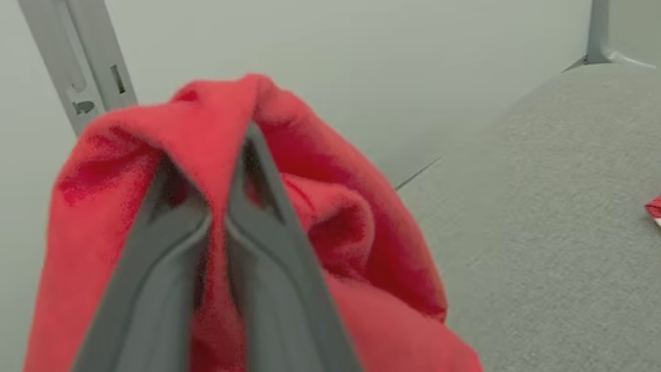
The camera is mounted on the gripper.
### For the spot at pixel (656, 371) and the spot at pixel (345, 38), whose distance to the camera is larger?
spot at pixel (345, 38)

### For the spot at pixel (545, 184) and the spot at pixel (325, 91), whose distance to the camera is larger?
spot at pixel (325, 91)

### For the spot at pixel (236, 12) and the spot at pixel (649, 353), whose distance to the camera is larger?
spot at pixel (236, 12)

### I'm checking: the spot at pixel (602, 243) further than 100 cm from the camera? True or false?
False.

